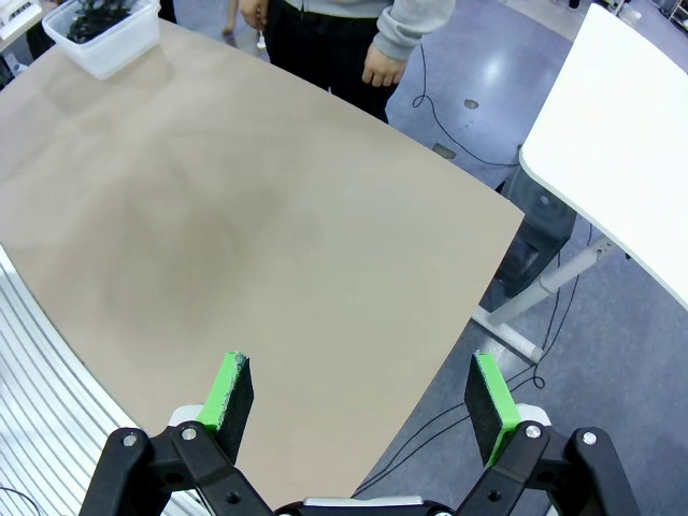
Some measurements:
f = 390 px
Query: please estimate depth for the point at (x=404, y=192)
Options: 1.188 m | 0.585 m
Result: 0.585 m
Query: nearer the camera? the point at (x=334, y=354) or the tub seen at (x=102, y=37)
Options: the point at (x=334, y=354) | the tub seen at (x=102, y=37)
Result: the point at (x=334, y=354)
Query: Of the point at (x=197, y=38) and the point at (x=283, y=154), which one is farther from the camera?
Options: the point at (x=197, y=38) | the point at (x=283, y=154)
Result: the point at (x=197, y=38)
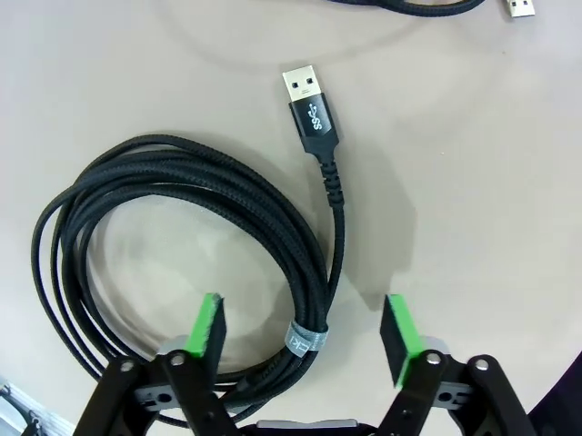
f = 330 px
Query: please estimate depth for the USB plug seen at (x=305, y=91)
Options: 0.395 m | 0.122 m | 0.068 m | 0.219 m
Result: 0.122 m
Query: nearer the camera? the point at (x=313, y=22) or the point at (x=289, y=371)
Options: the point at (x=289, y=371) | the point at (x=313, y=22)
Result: the point at (x=313, y=22)
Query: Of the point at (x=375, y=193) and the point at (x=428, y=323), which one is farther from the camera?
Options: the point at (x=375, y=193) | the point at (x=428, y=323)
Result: the point at (x=428, y=323)
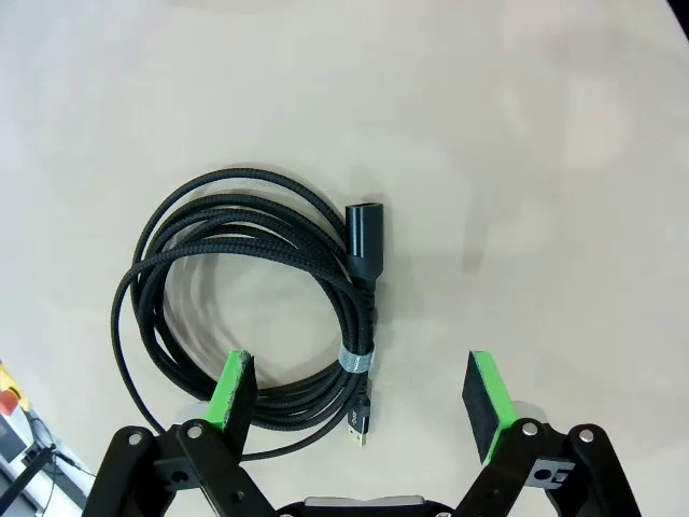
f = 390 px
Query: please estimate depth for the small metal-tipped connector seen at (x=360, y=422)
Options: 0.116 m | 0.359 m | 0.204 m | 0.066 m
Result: 0.204 m
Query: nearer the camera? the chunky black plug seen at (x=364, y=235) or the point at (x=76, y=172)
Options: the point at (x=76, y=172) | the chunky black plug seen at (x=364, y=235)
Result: the chunky black plug seen at (x=364, y=235)
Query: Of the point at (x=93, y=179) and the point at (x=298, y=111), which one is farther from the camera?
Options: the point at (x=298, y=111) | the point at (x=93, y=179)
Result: the point at (x=93, y=179)
